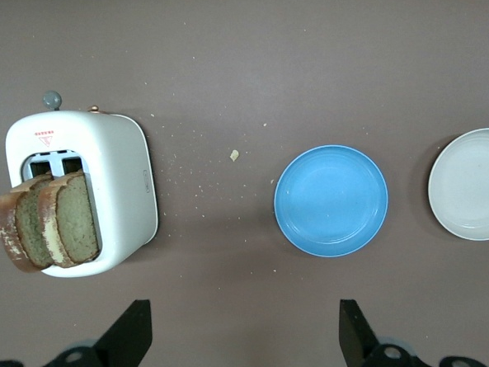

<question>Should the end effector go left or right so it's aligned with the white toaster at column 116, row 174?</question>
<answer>left</answer>
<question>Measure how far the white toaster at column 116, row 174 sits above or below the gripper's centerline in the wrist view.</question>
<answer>up by 54 millimetres</answer>
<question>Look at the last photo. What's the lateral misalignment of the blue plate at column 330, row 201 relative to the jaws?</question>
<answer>right by 123 millimetres</answer>
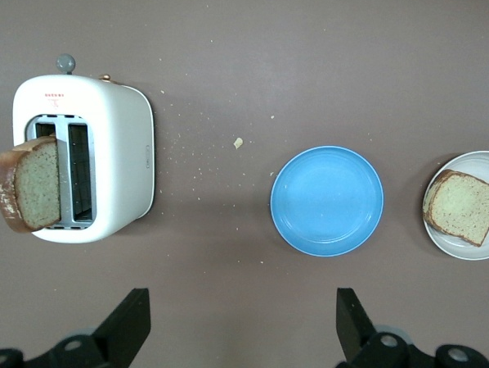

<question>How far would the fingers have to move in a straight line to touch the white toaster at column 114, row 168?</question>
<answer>around 324 millimetres</answer>
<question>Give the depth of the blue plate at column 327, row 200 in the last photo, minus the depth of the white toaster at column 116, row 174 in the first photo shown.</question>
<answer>141 millimetres</answer>
